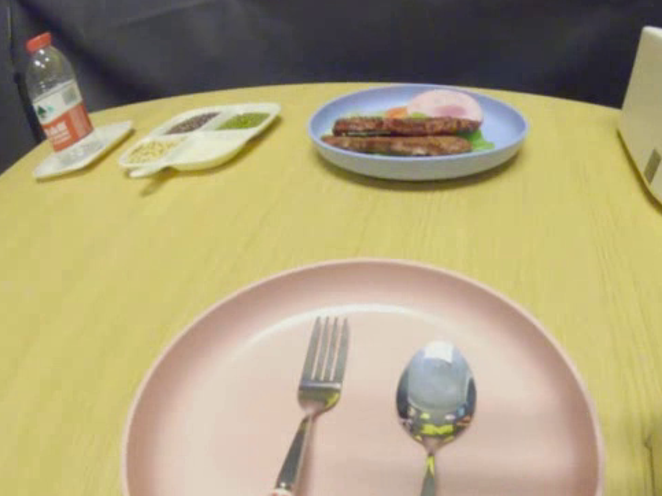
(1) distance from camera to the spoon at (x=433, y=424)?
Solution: Roughly 6.5 inches.
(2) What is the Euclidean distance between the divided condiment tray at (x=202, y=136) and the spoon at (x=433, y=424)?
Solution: Roughly 15.8 inches.
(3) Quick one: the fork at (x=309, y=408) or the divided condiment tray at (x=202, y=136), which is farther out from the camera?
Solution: The divided condiment tray.
